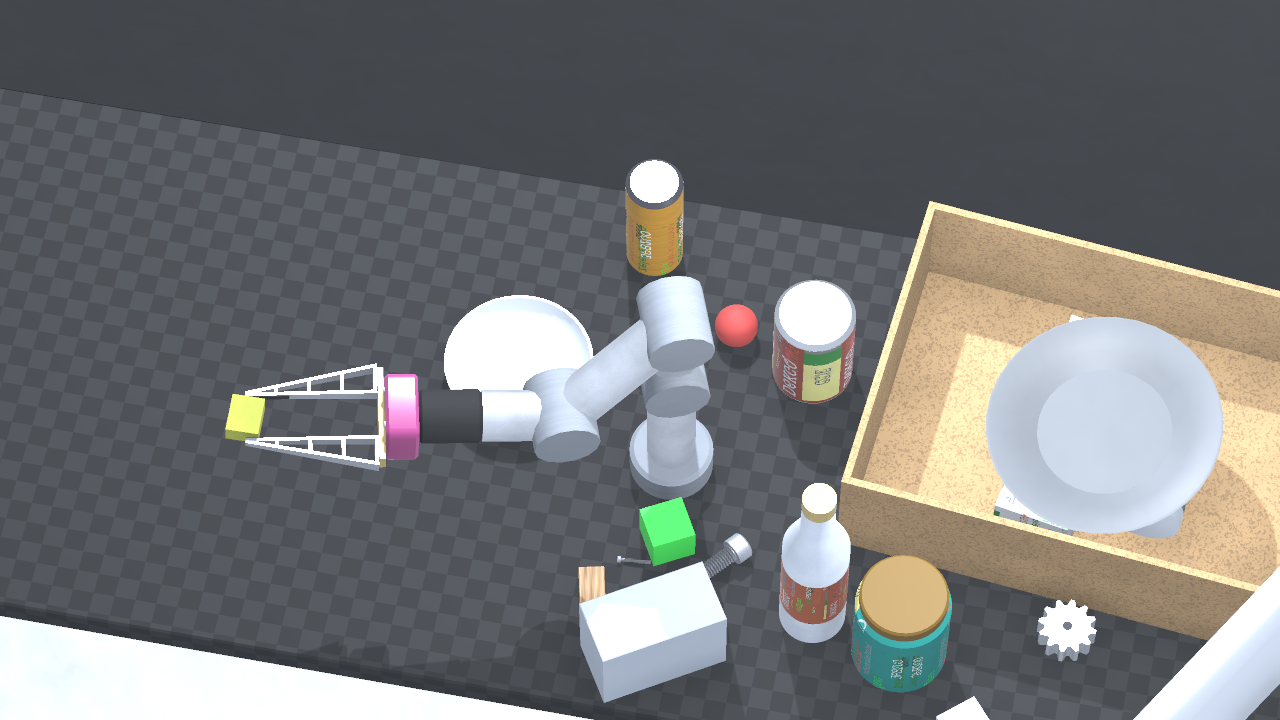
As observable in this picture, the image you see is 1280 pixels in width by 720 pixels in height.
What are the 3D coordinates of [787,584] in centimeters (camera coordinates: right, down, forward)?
(13.0, 19.8, 417.6)

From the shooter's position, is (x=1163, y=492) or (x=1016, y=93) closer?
(x=1163, y=492)

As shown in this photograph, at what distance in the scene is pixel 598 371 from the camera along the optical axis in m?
4.11

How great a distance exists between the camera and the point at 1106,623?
4.26 meters

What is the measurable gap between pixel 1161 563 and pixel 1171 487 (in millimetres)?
93

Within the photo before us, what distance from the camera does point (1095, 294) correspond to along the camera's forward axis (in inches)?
172.28

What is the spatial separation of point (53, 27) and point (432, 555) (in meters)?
1.01

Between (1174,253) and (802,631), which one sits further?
(1174,253)

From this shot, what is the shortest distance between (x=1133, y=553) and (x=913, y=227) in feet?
3.17

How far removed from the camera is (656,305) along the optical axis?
4.08 meters

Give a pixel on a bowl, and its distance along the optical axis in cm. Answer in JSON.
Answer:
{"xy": [513, 343], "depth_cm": 439.5}

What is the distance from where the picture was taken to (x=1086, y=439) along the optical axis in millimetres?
4260

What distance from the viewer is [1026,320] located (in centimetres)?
440.6

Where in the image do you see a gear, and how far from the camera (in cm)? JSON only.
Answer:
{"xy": [1066, 630], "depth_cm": 423.6}

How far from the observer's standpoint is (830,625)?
4.23 m

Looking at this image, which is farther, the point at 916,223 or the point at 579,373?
the point at 916,223

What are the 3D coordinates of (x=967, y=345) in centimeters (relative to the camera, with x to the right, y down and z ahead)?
(30.4, -1.3, 439.3)

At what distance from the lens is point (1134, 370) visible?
4281 millimetres

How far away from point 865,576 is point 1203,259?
0.99 meters
